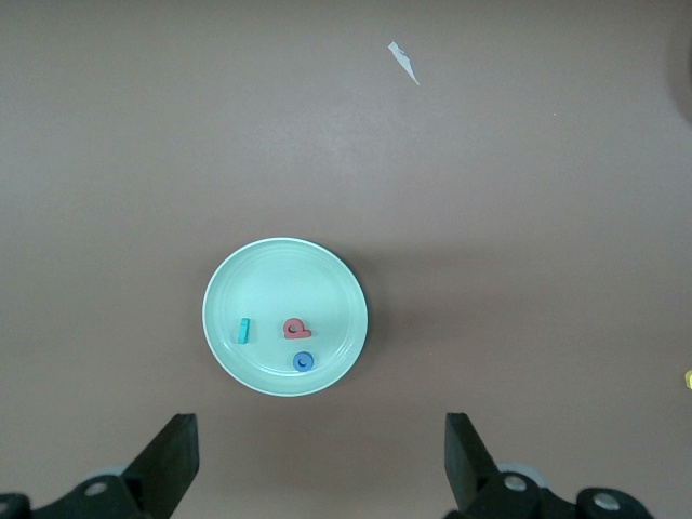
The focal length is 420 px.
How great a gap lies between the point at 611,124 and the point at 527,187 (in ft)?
0.383

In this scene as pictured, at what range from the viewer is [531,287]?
0.514 m

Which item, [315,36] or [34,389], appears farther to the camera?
[34,389]

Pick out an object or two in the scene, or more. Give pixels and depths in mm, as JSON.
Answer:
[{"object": "green plate", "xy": [287, 276], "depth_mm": 513}]

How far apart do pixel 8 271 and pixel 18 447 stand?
245 mm

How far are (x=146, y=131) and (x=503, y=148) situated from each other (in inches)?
16.51

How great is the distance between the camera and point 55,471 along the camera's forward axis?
575 millimetres

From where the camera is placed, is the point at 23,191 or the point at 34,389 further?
the point at 34,389

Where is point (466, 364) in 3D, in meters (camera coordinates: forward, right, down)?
(0.534, 0.149, 0.129)

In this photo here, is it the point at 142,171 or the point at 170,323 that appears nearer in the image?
the point at 142,171

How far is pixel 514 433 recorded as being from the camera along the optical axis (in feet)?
1.801

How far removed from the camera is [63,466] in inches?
22.58

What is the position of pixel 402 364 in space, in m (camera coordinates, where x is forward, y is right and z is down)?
(0.536, 0.068, 0.129)

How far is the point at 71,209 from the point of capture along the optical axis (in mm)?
510

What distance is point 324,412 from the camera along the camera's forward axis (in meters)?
0.550

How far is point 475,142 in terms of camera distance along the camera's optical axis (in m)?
0.486

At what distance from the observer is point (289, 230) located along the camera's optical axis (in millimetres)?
509

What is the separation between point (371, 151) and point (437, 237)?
0.421 feet
